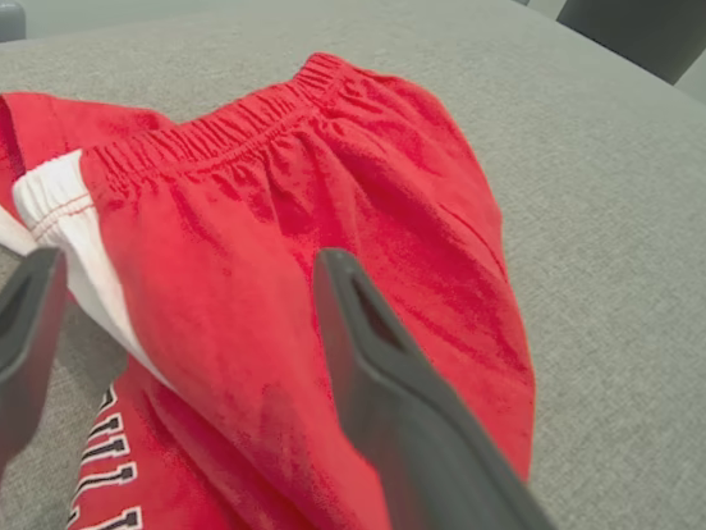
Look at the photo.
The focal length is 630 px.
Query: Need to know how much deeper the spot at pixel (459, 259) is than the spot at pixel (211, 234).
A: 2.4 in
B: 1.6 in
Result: A
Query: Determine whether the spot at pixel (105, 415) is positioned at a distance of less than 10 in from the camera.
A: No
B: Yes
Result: B
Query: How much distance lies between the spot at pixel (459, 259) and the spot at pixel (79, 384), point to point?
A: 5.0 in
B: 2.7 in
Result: A
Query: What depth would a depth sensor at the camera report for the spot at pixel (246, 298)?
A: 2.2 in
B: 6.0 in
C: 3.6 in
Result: B
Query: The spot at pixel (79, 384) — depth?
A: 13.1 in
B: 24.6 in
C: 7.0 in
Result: C
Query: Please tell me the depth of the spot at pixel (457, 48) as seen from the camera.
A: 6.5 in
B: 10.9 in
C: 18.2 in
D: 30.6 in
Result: C
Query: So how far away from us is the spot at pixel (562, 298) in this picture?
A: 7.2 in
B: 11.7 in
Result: B
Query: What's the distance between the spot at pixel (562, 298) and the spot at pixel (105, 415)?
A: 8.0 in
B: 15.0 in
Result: A
